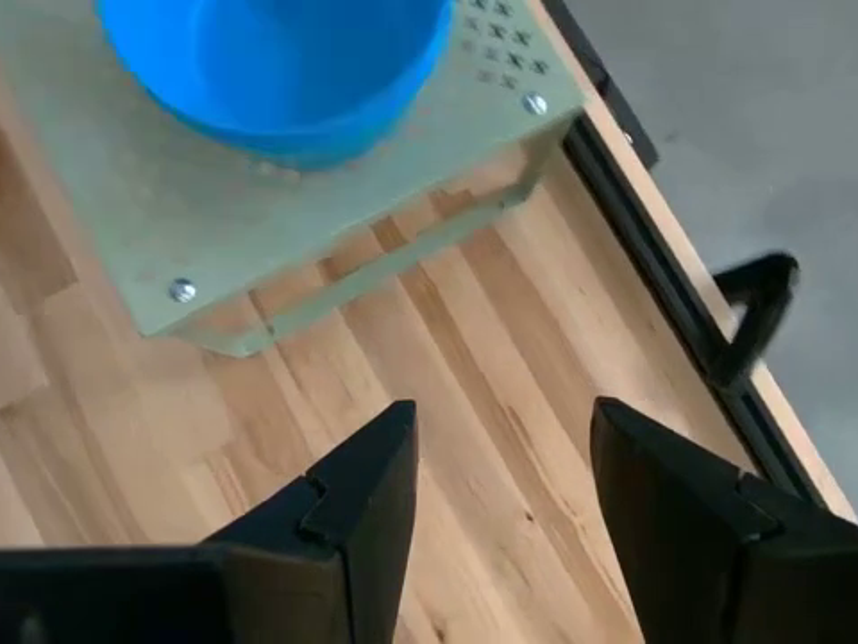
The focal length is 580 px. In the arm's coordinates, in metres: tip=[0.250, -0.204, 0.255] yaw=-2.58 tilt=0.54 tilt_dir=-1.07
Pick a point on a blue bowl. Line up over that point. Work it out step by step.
Blue bowl: pixel (292, 74)
Going straight down, the gripper lands at: (455, 425)
Error right in the image ~ -0.073 m
Error up in the image ~ 0.139 m
Image right, in the arm's axes = (cos(yaw), sin(yaw)) = (cos(-2.58), sin(-2.58)) = (-0.846, -0.533)
Image up, in the arm's axes = (-sin(yaw), cos(yaw)) = (0.533, -0.846)
Move = error right * image right + error up * image up = -0.073 * (-0.846, -0.533) + 0.139 * (0.533, -0.846) = (0.136, -0.079) m
Goal = tip + move = (0.250, -0.204) + (0.136, -0.079) = (0.386, -0.283) m
Length of the move = sqrt(0.136**2 + (-0.079)**2) = 0.157 m
Lined up before the move (within 0.02 m)? 0.157 >= 0.02, so no
